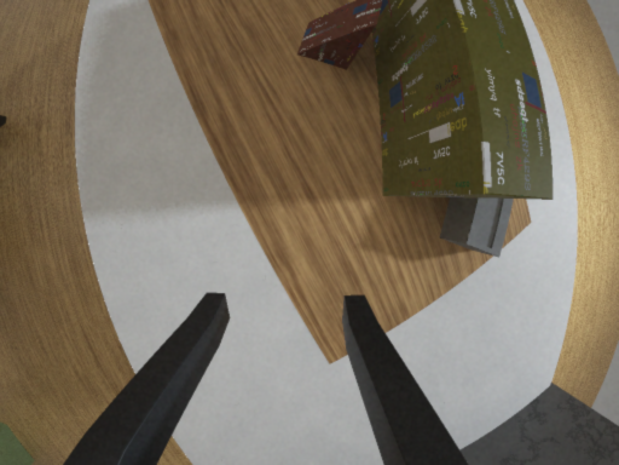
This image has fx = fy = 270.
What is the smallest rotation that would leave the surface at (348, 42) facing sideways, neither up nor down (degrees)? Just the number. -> 0
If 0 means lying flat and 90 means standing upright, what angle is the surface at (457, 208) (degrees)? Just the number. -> 90
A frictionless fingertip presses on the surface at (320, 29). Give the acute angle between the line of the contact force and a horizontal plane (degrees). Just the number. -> 32
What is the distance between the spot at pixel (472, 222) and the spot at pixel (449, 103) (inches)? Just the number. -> 5
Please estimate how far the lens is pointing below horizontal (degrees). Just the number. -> 79
